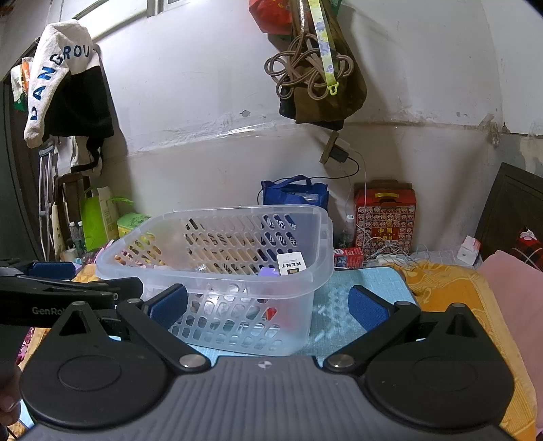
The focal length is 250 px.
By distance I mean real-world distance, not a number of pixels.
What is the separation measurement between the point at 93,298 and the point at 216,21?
3.643ft

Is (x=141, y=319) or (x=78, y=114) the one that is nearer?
(x=141, y=319)

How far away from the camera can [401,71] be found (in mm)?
747

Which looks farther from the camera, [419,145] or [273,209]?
[419,145]

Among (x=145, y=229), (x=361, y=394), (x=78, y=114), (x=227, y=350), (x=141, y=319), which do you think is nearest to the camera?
(x=361, y=394)

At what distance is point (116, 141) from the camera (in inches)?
40.83

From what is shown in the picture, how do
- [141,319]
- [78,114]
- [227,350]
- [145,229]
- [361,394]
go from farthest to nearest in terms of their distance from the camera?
[78,114] → [145,229] → [227,350] → [141,319] → [361,394]

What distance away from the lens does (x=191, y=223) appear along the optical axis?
400 mm

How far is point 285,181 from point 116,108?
2.963 feet

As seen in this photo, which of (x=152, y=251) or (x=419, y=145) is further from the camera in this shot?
(x=419, y=145)

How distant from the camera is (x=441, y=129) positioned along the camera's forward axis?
0.798m

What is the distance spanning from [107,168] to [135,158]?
0.209 m

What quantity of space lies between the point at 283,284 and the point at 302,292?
1.7 centimetres

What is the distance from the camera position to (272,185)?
963 mm

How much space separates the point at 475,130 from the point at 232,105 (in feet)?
3.433

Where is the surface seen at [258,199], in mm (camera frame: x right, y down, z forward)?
(-43, -114, 1050)

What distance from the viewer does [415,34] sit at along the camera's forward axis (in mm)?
661

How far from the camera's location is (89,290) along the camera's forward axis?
4.51 inches

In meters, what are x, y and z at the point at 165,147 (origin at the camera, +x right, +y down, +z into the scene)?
(-0.460, -0.355, 1.019)

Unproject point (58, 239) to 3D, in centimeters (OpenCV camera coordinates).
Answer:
(-129.8, 7.7, 116.1)

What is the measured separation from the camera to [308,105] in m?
0.675

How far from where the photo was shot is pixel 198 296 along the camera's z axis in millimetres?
235

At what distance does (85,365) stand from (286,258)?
31.0cm
